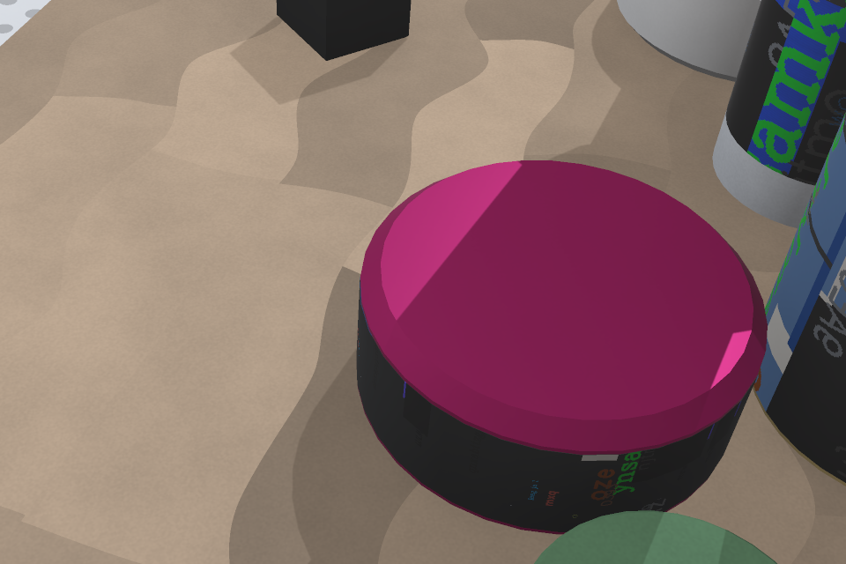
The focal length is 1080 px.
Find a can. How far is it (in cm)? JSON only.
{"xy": [554, 343], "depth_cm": 21.0}
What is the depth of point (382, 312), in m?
0.21
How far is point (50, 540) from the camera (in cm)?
21.0
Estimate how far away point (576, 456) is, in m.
0.20
